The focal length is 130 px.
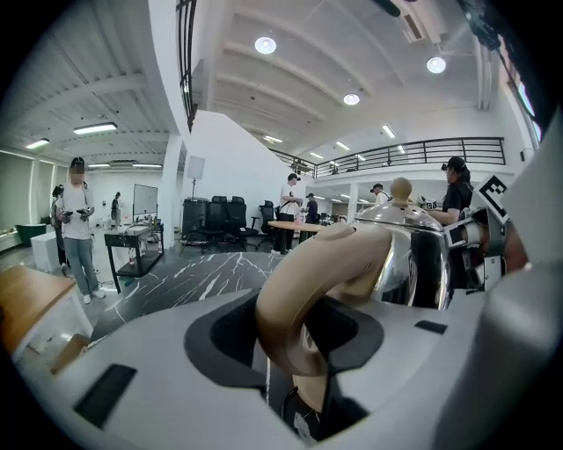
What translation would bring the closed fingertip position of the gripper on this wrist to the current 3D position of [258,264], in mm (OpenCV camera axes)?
(-111, 121, 453)

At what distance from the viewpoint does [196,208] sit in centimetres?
247.2

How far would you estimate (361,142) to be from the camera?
5.75 m

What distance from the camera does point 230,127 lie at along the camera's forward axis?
10.660 feet

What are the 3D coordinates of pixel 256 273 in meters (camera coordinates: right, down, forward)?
(-0.095, 0.186, 0.477)

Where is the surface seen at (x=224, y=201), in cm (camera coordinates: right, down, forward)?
(-124.6, -49.8, 275.0)

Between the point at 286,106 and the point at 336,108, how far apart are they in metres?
2.32

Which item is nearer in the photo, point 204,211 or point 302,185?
point 204,211

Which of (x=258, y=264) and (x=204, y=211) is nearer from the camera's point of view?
(x=258, y=264)

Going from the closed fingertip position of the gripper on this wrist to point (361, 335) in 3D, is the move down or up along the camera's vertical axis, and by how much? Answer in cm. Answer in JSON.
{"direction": "down", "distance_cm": 1.8}

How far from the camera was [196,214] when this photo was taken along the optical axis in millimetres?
2466

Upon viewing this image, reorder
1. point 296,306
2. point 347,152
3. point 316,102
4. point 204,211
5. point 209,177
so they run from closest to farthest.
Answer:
point 296,306 < point 204,211 < point 209,177 < point 316,102 < point 347,152

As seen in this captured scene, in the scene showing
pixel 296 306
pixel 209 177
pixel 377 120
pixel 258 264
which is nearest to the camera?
pixel 296 306

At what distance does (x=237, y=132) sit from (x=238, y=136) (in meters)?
0.15

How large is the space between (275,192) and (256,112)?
502.6 centimetres

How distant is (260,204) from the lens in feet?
12.91

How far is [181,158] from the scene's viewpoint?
322.4 centimetres

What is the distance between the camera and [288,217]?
2596 millimetres

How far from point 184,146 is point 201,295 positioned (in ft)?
12.10

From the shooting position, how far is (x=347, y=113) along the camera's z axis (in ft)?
14.68

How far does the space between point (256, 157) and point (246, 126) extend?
4.75 metres

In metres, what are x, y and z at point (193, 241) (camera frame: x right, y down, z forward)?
(-1.827, 0.351, 2.464)

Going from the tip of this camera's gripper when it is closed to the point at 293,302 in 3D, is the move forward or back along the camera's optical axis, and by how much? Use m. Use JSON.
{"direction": "back", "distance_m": 0.036}

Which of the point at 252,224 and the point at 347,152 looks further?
the point at 347,152

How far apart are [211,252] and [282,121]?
23.806 ft

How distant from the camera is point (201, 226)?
2.48 meters

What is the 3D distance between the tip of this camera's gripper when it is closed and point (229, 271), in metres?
0.43
